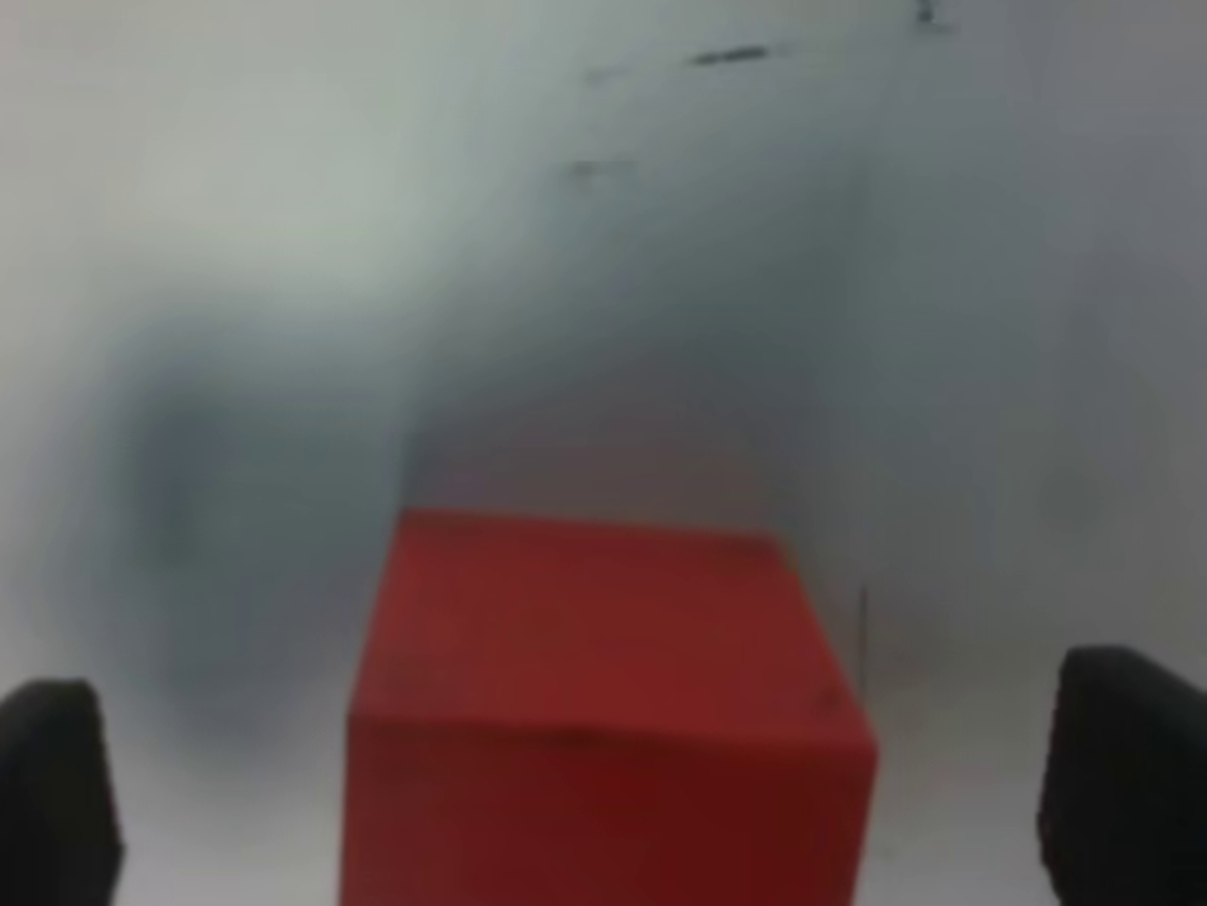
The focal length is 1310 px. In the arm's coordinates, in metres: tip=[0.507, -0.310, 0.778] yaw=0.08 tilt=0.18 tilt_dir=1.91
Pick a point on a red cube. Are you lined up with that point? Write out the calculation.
Red cube: pixel (605, 709)
Going straight down, the gripper lands at: (550, 726)
Gap right in the image ≈ 0.004 m
Gap up in the image ≈ 0.010 m
Image right, in the arm's axes = (cos(yaw), sin(yaw)) = (cos(0.08), sin(0.08)) = (0.997, 0.080)
Image up, in the arm's axes = (-sin(yaw), cos(yaw)) = (-0.080, 0.997)
Move = gap right × image right + gap up × image up = 0.004 × (0.997, 0.080) + 0.010 × (-0.080, 0.997) = (0.003, 0.010) m
New position = tip + move = (0.507, -0.310) + (0.003, 0.010) = (0.510, -0.300) m
Distance to move = √(0.003² + 0.010²) = 0.010 m
Lined up (within 0.02 m)? 0.010 < 0.02, so yes
